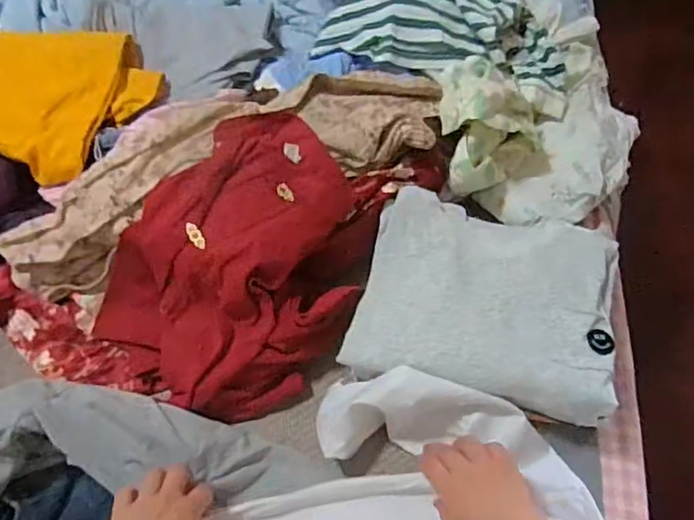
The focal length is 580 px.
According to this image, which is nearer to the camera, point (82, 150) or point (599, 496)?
point (599, 496)

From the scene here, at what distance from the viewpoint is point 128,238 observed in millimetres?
708

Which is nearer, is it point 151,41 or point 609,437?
point 609,437

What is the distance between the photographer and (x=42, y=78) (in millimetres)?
869

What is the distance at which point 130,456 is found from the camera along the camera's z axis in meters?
0.59

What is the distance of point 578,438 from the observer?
60.8 centimetres

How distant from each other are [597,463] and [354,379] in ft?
0.93

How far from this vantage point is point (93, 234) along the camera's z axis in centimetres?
70.9

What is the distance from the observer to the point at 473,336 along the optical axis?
591 mm

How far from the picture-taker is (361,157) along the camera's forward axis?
69.0 cm

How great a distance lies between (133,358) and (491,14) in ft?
2.20

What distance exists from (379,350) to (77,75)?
62.9 cm

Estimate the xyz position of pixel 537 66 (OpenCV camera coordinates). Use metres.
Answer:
(0.284, -0.289, 0.838)

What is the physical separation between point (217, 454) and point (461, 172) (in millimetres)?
424

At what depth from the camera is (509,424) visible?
0.57 metres

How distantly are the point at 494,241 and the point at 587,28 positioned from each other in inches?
20.12

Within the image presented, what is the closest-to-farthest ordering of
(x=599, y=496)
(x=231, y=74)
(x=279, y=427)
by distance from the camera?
(x=599, y=496), (x=279, y=427), (x=231, y=74)

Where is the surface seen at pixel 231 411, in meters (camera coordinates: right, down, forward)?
(-0.128, 0.169, 0.657)

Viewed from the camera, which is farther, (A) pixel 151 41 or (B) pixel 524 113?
(A) pixel 151 41

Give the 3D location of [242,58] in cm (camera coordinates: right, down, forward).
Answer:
(-15.6, -30.7, 89.8)

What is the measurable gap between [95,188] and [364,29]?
44.4 cm

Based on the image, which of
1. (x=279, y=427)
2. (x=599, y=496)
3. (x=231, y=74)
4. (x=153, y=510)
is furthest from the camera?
(x=231, y=74)

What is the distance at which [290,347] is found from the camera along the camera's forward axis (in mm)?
658
